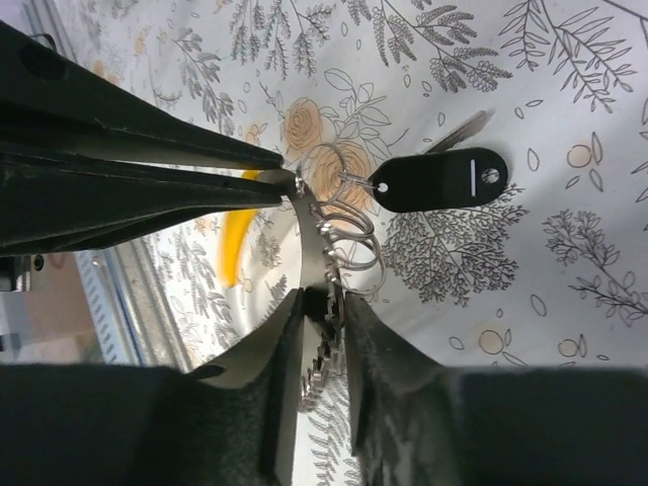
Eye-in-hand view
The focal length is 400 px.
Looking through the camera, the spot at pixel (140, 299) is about 33cm away.
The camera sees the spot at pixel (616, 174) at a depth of 12cm.
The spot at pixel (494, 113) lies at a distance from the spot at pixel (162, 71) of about 26cm.
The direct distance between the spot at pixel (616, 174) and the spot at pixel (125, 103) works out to 15cm.
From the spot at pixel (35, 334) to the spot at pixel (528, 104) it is 65cm.
